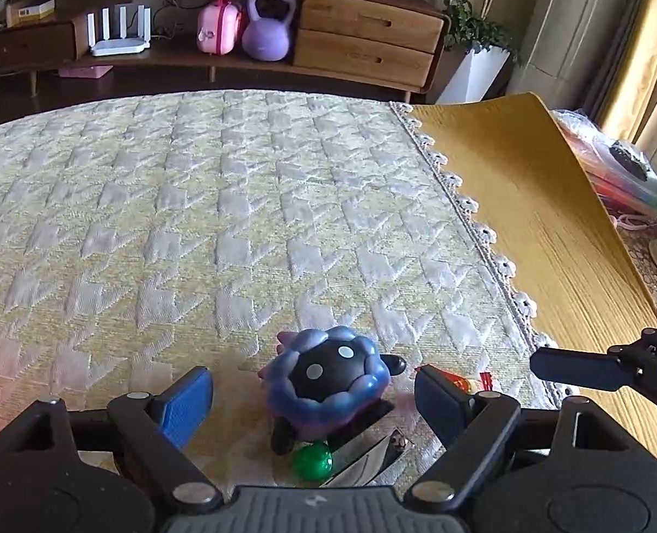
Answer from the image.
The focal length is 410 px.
[INFO] green ball pixel: x=312, y=461
